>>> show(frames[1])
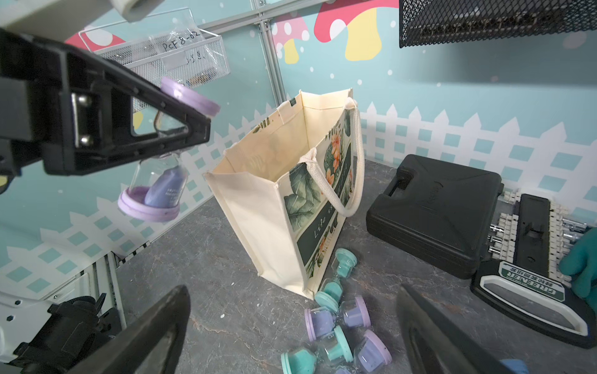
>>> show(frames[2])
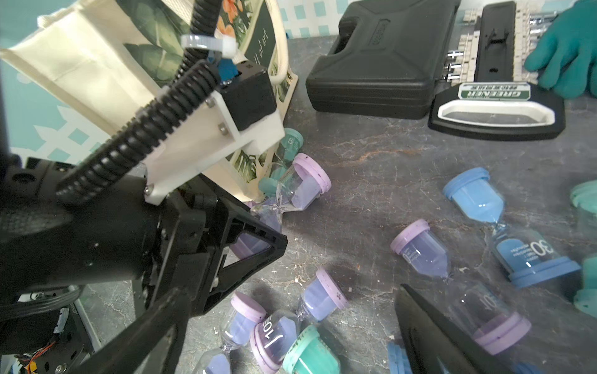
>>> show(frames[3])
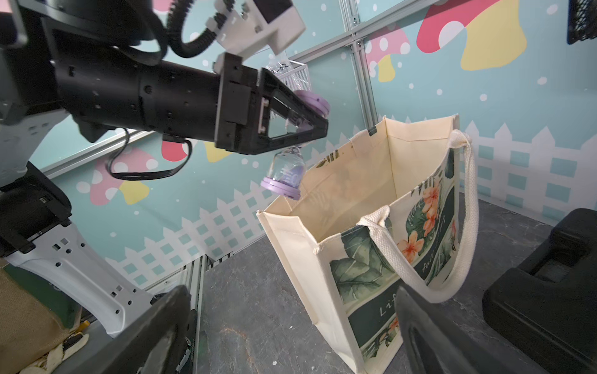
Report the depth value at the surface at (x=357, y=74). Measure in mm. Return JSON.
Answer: {"result_mm": 717}
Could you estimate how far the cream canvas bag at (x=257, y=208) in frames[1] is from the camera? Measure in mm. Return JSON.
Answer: {"result_mm": 305}
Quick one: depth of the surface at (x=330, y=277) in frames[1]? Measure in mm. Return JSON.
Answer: {"result_mm": 396}
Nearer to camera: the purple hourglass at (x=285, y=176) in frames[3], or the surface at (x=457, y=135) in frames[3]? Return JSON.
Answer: {"result": "purple hourglass at (x=285, y=176) in frames[3]"}
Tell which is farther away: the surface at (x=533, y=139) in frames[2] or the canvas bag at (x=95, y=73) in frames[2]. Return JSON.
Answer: {"result": "surface at (x=533, y=139) in frames[2]"}
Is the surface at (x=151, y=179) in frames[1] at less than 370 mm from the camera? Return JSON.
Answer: {"result": true}
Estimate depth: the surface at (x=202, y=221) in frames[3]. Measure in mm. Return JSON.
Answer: {"result_mm": 692}
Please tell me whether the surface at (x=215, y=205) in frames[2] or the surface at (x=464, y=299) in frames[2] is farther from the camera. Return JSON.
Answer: {"result": "surface at (x=464, y=299) in frames[2]"}
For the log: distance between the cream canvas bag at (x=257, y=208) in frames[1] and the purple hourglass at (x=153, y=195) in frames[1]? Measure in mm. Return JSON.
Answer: {"result_mm": 157}
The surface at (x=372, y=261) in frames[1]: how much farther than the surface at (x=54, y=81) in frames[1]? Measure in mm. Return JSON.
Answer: {"result_mm": 335}
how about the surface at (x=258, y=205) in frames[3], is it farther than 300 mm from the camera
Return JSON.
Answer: {"result": true}
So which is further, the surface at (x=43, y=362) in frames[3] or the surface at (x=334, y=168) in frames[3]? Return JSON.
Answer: {"result": "surface at (x=43, y=362) in frames[3]"}
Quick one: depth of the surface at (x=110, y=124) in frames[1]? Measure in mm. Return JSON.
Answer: {"result_mm": 124}
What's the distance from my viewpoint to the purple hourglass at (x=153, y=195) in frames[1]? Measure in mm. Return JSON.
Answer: {"result_mm": 157}
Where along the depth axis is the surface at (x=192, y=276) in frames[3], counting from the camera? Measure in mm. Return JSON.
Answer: {"result_mm": 663}
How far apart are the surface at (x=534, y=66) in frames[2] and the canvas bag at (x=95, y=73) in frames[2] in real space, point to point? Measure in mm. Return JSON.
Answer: {"result_mm": 516}
